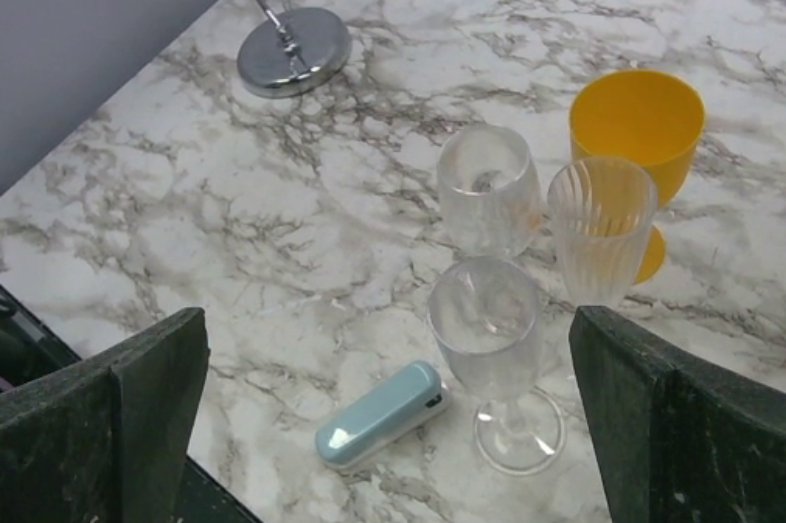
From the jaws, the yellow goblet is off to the right as seen in the photo.
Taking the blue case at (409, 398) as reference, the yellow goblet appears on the right side in the photo.
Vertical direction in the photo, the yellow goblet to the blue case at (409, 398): down.
